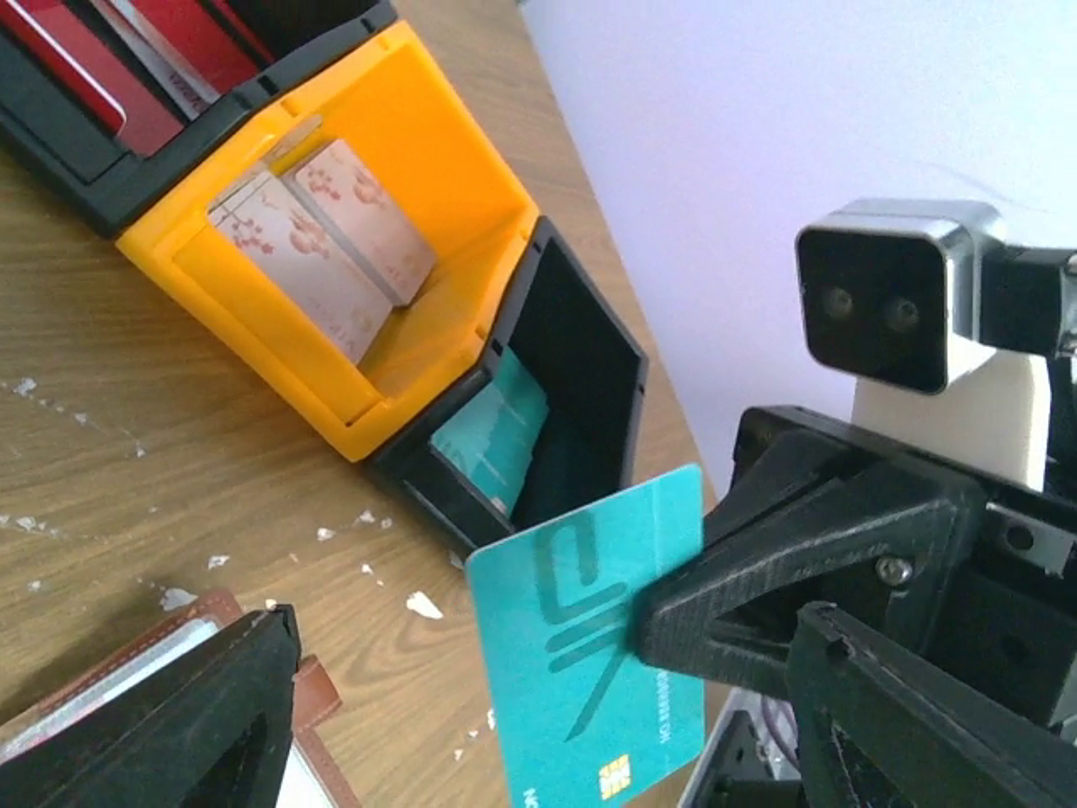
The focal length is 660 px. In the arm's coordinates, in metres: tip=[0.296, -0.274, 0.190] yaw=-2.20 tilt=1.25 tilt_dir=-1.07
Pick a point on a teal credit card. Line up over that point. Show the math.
Teal credit card: at (596, 724)
Going straight down, the gripper lands at: (53, 747)
Error right in the image ≈ 0.052 m
Error up in the image ≈ -0.002 m
Image right, in the arm's axes = (cos(yaw), sin(yaw)) = (cos(-2.20), sin(-2.20)) = (-0.589, -0.808)
Image up, in the arm's axes = (-sin(yaw), cos(yaw)) = (0.808, -0.589)
Move = error right * image right + error up * image up = 0.052 * (-0.589, -0.808) + (-0.002) * (0.808, -0.589) = (-0.032, -0.041) m
Target = tip + move = (0.296, -0.274) + (-0.032, -0.041) = (0.264, -0.315) m
Distance to move = sqrt((-0.032)^2 + (-0.041)^2) = 0.052 m
Lined up already (within 0.02 m)? 0.052 >= 0.02, so no
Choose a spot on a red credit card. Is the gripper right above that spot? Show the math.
Red credit card: at (147, 127)
Going straight down, the gripper lands at: (53, 747)
Error right in the image ≈ -0.052 m (measured parallel to the ground, though from here the point appears right of the landing spot)
Error up in the image ≈ 0.227 m
Image right, in the arm's axes = (cos(yaw), sin(yaw)) = (cos(-2.20), sin(-2.20)) = (-0.589, -0.808)
Image up, in the arm's axes = (-sin(yaw), cos(yaw)) = (0.808, -0.589)
Move = error right * image right + error up * image up = -0.052 * (-0.589, -0.808) + 0.227 * (0.808, -0.589) = (0.214, -0.092) m
Target = tip + move = (0.296, -0.274) + (0.214, -0.092) = (0.510, -0.366) m
Distance to move = sqrt(0.214^2 + (-0.092)^2) = 0.233 m
Lined up (within 0.02 m)? 0.233 >= 0.02, so no
